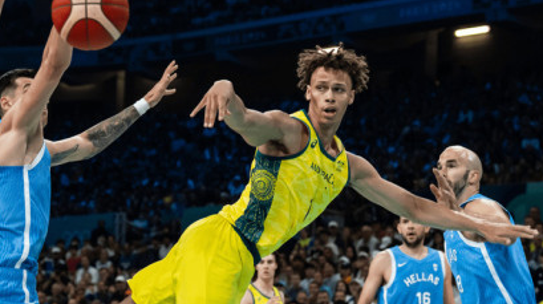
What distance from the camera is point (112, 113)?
130 feet

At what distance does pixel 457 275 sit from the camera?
7.46 m

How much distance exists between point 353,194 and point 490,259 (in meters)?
17.8

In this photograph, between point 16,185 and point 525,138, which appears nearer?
point 16,185

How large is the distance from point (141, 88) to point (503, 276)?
33.5 m

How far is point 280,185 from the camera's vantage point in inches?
250

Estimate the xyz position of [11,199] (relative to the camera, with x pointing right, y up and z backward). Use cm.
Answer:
(-136, -25, -574)

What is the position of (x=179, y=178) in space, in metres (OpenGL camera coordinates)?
(-2.68, -0.78, -31.99)

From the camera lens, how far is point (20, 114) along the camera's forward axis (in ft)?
18.5

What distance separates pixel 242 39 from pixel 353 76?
27.4m

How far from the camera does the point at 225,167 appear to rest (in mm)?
30901

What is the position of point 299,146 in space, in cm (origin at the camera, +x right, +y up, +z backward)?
(16, 3, -635)

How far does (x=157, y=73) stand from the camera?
124 feet

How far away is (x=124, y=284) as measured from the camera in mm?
21423

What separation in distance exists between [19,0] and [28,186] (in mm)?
36186

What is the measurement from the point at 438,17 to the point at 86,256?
11.9 meters

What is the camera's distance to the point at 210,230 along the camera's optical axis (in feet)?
21.3

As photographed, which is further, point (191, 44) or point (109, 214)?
point (191, 44)

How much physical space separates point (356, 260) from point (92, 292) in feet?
19.8

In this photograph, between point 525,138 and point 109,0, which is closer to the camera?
point 109,0

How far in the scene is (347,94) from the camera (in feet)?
21.7

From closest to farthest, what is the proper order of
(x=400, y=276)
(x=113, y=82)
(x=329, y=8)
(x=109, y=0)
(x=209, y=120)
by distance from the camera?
(x=209, y=120)
(x=109, y=0)
(x=400, y=276)
(x=329, y=8)
(x=113, y=82)

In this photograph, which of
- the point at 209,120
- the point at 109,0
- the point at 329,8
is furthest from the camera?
the point at 329,8
